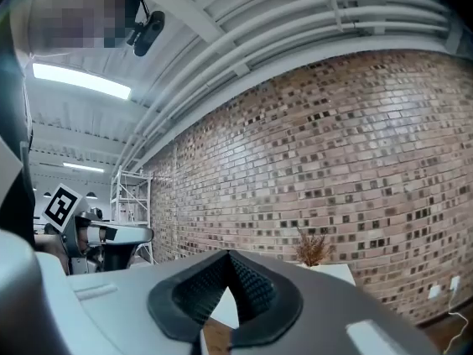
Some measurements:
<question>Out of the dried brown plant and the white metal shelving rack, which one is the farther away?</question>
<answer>white metal shelving rack</answer>
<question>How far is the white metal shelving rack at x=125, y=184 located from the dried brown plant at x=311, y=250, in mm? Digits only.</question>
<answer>2965</answer>
